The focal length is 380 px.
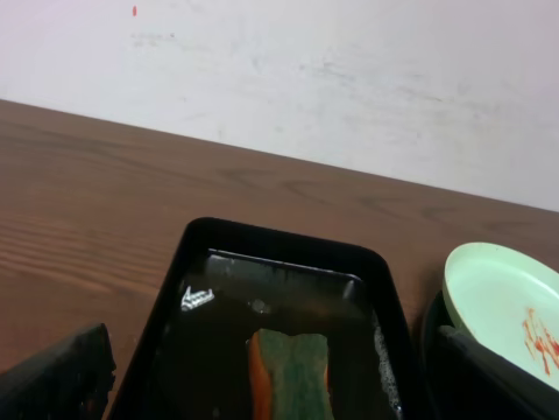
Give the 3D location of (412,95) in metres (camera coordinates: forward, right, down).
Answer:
(0.560, 0.196, -0.169)

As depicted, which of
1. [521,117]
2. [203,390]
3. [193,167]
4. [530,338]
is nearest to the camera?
[203,390]

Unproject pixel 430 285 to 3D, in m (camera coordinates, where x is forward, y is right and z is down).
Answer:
(0.408, 0.161, 0.081)

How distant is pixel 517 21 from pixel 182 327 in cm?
57.2

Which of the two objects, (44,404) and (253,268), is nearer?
(44,404)

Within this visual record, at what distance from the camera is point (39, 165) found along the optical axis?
0.438 meters

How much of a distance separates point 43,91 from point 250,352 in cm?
52.9

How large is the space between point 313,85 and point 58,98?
388 mm

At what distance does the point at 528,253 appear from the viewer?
0.515m

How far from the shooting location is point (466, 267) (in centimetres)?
39.5

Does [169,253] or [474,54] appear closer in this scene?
[169,253]

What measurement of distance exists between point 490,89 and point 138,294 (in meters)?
0.552

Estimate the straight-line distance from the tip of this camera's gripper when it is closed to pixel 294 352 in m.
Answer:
0.178

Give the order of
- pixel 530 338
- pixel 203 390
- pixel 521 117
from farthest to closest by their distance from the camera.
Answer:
pixel 521 117, pixel 530 338, pixel 203 390

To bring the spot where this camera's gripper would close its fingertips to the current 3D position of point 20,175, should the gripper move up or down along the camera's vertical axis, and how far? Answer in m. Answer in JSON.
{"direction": "up", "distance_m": 0.072}

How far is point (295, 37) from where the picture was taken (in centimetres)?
52.1

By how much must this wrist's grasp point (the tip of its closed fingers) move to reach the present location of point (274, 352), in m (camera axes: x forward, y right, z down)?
(0.163, -0.001, 0.063)

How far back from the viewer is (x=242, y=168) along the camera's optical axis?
54.3 centimetres

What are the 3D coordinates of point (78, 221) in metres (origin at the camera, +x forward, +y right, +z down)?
(0.369, -0.199, 0.011)

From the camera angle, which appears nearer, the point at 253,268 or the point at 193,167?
the point at 253,268

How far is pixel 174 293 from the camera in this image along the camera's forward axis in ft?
1.004

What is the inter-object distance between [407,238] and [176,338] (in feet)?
1.032

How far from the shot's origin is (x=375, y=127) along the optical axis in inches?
23.06

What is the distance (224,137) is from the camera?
0.595 m

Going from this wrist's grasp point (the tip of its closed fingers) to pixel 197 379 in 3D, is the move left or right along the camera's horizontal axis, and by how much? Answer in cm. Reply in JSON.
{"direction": "left", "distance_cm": 5.3}

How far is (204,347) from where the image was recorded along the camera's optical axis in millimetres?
278

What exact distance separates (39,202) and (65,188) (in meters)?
0.036
